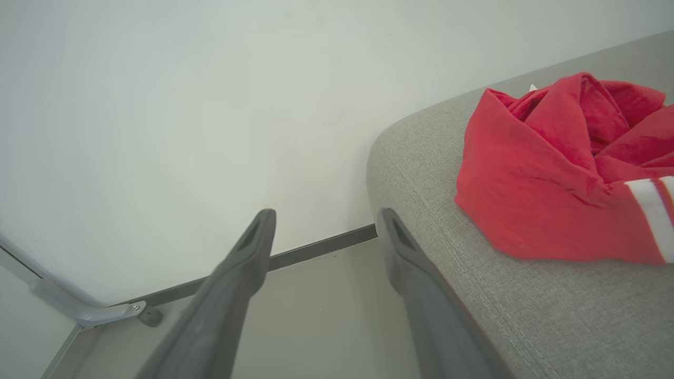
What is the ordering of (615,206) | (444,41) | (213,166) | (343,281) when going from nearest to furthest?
(615,206)
(444,41)
(213,166)
(343,281)

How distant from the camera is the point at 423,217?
0.275 m

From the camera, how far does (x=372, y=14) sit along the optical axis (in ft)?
1.362

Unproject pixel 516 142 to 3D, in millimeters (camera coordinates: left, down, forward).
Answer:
(-126, -46, 177)

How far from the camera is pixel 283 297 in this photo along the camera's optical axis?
662mm

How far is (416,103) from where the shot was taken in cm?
51.0

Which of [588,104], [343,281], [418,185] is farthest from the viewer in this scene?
[343,281]

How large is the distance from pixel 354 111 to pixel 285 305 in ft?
1.593

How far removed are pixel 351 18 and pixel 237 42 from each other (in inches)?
7.59

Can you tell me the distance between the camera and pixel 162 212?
0.589m

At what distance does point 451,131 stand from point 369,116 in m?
0.218

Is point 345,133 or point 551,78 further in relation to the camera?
point 345,133

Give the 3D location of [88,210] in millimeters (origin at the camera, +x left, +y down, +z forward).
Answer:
(567, 4, 560)

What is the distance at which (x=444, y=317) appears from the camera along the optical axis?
63 millimetres

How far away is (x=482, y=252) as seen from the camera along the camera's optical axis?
206 millimetres

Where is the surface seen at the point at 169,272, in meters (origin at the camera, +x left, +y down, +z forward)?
(0.467, 0.178, 0.703)

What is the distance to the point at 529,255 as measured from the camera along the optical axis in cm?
17.2

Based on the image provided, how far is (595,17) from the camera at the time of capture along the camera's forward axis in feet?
1.434

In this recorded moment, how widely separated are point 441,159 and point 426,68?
0.268 metres

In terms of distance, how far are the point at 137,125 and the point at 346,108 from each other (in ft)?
1.308

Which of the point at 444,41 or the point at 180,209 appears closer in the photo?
the point at 444,41

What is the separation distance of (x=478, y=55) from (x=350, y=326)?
0.594 m

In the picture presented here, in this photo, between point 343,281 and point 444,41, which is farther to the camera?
point 343,281
